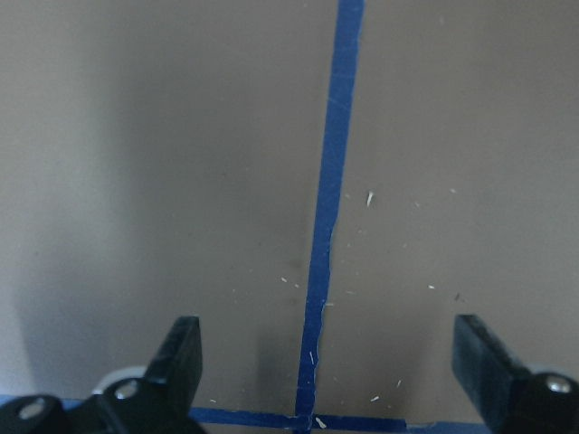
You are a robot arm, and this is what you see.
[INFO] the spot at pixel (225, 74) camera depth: 17 cm.
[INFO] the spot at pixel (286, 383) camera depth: 22 cm.
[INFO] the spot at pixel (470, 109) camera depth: 17 cm.
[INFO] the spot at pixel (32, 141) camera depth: 18 cm.
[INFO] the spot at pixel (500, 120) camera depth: 17 cm.
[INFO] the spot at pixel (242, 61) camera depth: 17 cm.
